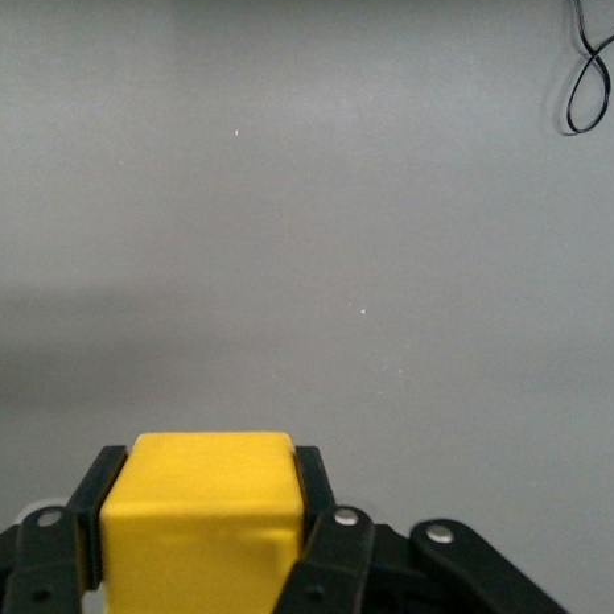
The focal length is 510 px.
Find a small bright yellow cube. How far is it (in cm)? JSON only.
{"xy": [201, 514], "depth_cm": 12.1}
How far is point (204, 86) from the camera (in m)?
0.503
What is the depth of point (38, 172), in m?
0.528
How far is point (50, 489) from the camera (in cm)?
63.6
